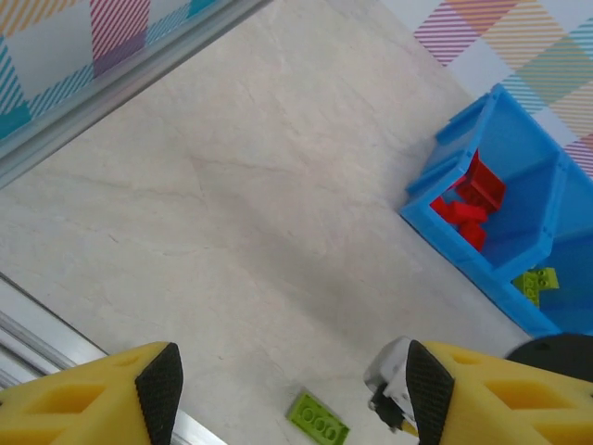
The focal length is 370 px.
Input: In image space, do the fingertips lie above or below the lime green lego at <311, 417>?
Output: Above
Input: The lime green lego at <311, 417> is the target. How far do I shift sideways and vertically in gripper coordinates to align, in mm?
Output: Right by 20 mm, down by 260 mm
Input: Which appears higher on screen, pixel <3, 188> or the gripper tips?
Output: Pixel <3, 188>
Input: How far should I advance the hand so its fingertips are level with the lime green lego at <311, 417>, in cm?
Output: 17 cm
